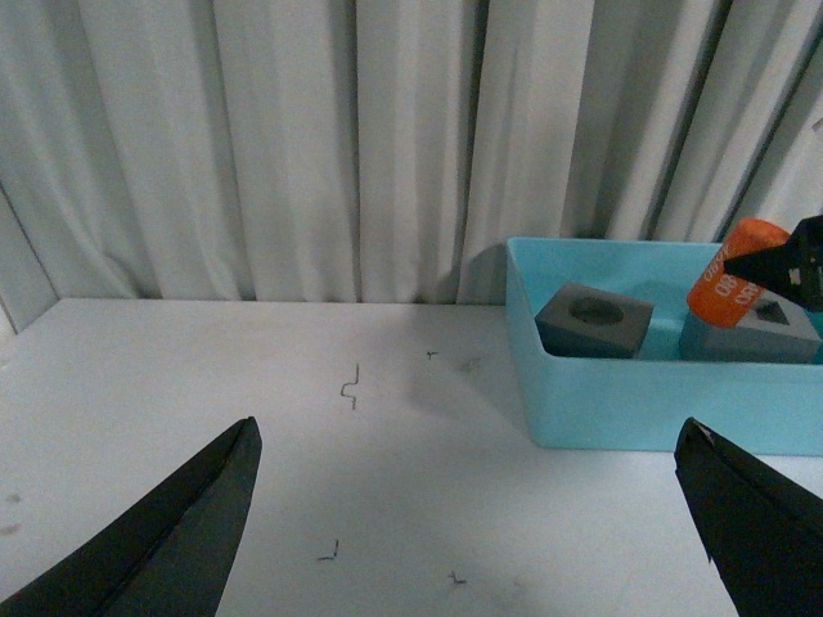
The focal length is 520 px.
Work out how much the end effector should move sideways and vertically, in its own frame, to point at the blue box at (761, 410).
10.8 inches right, 7.9 inches down
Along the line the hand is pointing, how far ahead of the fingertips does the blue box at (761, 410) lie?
approx. 9.4 inches
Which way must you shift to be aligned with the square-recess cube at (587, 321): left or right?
right
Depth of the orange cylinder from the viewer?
approx. 16.5 inches
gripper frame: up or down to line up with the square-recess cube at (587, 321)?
down
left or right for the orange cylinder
right
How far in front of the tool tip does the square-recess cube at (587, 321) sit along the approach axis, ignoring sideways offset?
approx. 13.3 inches
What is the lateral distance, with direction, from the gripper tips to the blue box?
10.8 inches right
